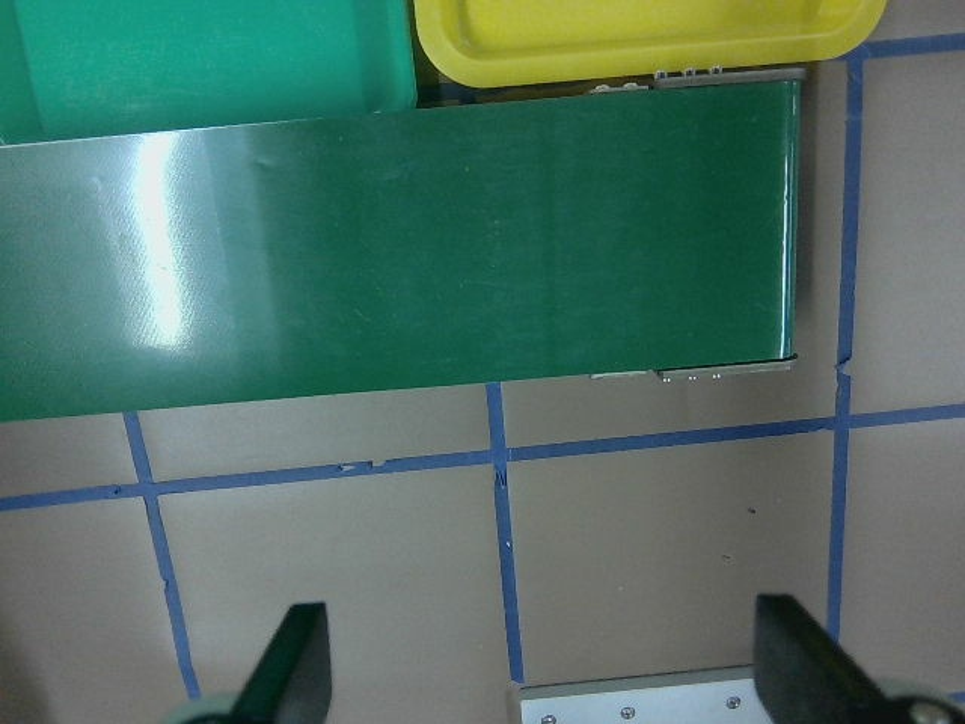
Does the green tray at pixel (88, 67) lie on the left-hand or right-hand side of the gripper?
left

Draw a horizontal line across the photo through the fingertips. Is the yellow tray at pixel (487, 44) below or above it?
above

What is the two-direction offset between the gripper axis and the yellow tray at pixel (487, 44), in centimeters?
left by 1.1cm / up by 21.6cm

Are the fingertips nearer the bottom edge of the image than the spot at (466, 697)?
no

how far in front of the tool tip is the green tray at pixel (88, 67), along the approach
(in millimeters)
about 279mm

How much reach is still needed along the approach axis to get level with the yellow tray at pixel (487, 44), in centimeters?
about 28.1cm

